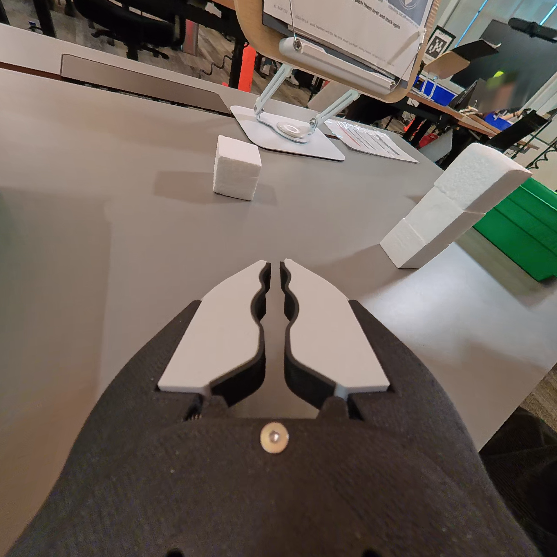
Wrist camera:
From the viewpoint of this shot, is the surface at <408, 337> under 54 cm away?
yes
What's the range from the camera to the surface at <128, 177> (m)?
The camera is 0.253 m from the surface at <128, 177>.
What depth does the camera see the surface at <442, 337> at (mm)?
263 mm or so.
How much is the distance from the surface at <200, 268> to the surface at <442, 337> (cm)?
Around 27.1 cm, point to point.
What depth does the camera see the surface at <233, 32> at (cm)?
Its depth is about 136.7 cm.
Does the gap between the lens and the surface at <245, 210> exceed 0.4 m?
no
